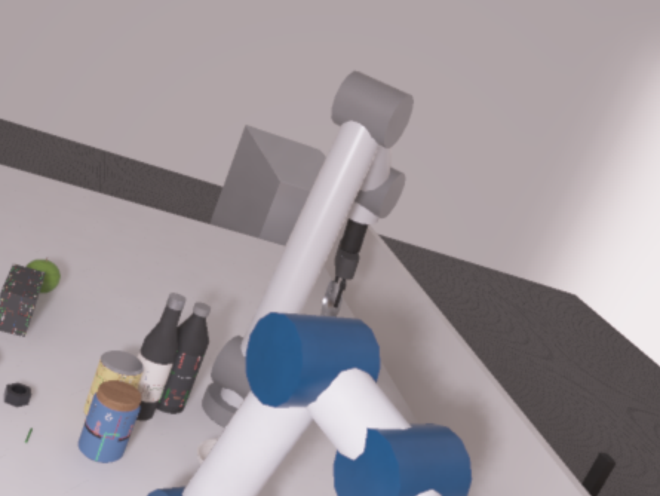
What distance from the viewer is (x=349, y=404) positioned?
2.805 ft

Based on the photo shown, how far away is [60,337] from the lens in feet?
5.13

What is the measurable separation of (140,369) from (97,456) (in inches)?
6.41

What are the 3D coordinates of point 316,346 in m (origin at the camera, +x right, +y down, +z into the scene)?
(-0.014, 0.103, 0.845)

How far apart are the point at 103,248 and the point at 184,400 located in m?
0.71

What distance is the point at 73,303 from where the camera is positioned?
67.49 inches

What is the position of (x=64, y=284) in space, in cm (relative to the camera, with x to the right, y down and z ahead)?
(-58.2, 8.0, 178.1)

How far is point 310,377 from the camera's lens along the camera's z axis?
839mm

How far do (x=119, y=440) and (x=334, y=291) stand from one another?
0.62m

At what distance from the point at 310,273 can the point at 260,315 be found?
0.12 meters

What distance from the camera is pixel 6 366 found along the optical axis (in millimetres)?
1407

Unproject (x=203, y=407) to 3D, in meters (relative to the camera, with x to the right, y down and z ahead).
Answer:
(-0.236, 0.298, 1.513)

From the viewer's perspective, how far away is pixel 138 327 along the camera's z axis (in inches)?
68.03

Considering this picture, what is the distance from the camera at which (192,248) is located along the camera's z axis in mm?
2289

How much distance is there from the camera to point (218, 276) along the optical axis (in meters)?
2.17

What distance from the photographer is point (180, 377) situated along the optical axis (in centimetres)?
144.2
